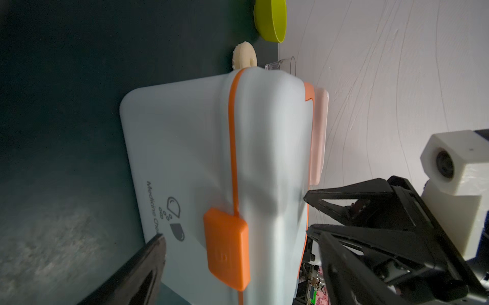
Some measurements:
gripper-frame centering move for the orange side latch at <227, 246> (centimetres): left: 1.0, then down: 2.4
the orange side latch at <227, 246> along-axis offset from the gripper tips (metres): 0.016
